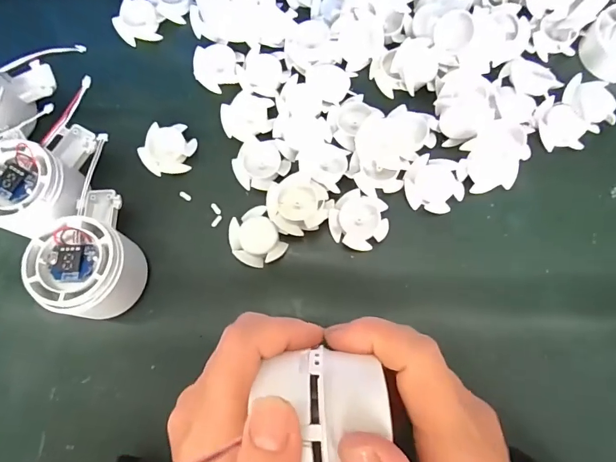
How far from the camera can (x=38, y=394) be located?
0.265 m

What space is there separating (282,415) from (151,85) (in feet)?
0.957

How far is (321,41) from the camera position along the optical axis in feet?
1.022

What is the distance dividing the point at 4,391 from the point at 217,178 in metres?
0.202

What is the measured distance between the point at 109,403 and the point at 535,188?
1.080 feet

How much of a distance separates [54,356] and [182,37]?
0.266 m

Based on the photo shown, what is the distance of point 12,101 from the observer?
294mm

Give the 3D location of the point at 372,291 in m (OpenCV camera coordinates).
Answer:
(0.044, 0.042, 0.284)

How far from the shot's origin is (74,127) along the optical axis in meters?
0.294

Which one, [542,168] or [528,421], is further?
[542,168]

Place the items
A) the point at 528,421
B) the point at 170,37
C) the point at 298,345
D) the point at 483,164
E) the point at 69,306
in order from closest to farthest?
the point at 298,345, the point at 69,306, the point at 528,421, the point at 483,164, the point at 170,37

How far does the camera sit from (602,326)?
0.888 ft

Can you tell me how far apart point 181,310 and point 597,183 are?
309mm

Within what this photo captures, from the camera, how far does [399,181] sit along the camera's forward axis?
29.4 cm

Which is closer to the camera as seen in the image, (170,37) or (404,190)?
(404,190)

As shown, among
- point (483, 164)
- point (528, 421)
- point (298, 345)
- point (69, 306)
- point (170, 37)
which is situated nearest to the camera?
point (298, 345)

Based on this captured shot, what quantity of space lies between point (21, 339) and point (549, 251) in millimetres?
367

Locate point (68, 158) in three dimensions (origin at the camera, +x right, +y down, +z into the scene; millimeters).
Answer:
(-172, -52, 289)

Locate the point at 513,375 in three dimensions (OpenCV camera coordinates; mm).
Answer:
(131, 92, 264)

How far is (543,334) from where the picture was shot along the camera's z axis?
0.271 m

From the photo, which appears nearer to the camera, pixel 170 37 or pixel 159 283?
pixel 159 283

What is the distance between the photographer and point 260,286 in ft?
0.946

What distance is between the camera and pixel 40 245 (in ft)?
0.798
